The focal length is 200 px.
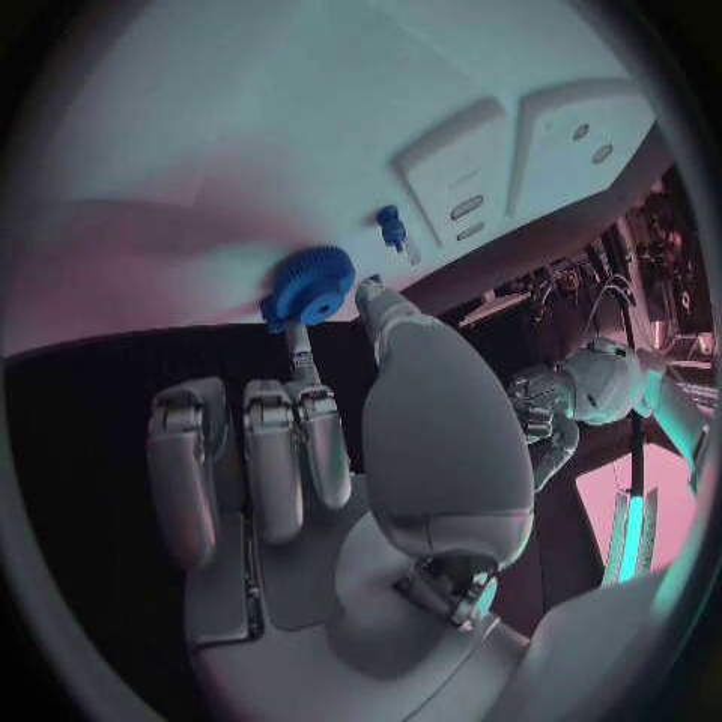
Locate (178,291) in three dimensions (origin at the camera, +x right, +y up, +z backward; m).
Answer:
(-0.101, 0.032, -0.086)

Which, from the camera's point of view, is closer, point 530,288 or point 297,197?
point 297,197

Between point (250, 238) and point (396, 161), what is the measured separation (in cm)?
7.3

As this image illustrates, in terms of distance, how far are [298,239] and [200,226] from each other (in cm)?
5.1

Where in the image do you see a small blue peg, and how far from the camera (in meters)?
(391, 226), 0.101 meters

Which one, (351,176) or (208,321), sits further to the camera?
(208,321)

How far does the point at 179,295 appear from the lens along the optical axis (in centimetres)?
9.0

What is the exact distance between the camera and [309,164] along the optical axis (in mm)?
61

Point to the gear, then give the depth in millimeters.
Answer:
(309,288), 123 millimeters

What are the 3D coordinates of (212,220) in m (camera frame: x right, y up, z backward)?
(-0.058, 0.046, -0.063)

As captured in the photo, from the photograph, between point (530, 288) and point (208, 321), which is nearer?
point (208, 321)

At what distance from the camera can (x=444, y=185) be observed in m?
0.08

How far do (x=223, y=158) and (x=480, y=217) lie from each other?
0.503 feet

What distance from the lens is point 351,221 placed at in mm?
102

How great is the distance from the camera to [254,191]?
0.06m

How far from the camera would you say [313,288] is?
0.12 metres

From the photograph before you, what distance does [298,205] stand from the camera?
7.8 cm

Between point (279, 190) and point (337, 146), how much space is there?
0.087ft

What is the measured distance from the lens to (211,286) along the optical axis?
0.326 ft
